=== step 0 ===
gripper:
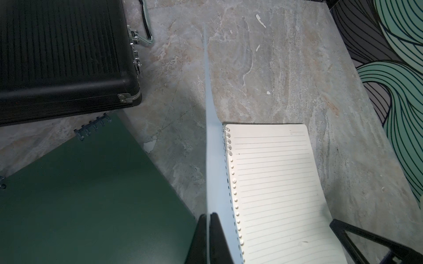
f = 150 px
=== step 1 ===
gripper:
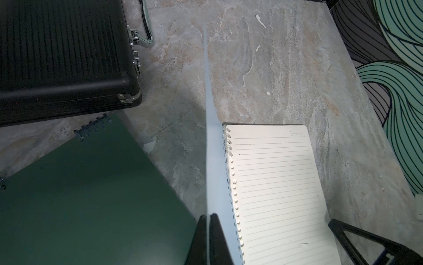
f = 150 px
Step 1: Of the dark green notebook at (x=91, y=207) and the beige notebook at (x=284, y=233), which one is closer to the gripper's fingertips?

dark green notebook

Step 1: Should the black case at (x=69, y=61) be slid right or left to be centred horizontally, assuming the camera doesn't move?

right

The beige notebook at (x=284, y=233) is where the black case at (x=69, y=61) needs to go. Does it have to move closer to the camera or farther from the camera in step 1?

farther

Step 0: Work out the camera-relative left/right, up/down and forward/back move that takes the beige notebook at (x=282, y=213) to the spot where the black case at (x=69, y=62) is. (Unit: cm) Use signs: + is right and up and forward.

-27.3, 19.6, -8.2

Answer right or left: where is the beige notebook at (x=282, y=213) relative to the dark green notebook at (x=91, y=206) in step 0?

right

